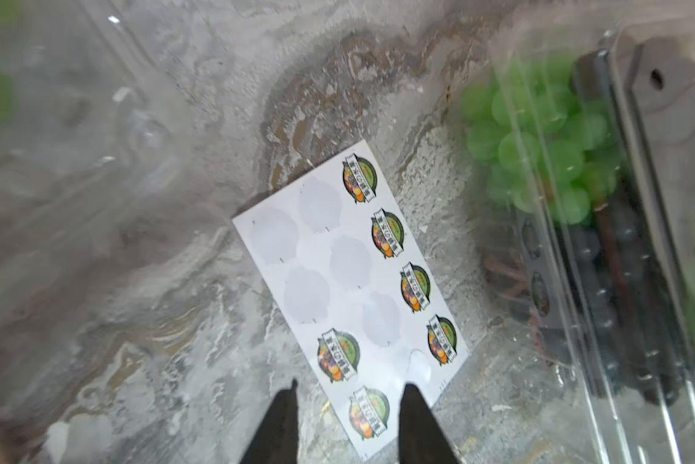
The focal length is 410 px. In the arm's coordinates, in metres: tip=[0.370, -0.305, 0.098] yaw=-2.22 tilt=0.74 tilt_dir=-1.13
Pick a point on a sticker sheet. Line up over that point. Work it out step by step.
Sticker sheet: at (327, 236)
Where the gripper would land: (271, 335)
Offset right in the picture ≈ 0.025 m
Offset up in the picture ≈ 0.039 m
Picture right, in the arm's axes = (cos(yaw), sin(yaw)) = (cos(-2.22), sin(-2.22)) = (-0.605, -0.797)
Picture up, in the arm's axes = (-sin(yaw), cos(yaw)) = (0.797, -0.605)
Move = offset right * picture right + offset up * picture up = 0.025 * (-0.605, -0.797) + 0.039 * (0.797, -0.605) = (0.016, -0.044) m
Target = tip + move = (0.370, -0.305) + (0.016, -0.044) = (0.386, -0.349) m
Distance to move = sqrt(0.016^2 + (-0.044)^2) = 0.047 m
Lined up before the move (within 0.02 m)? 0.047 >= 0.02, so no
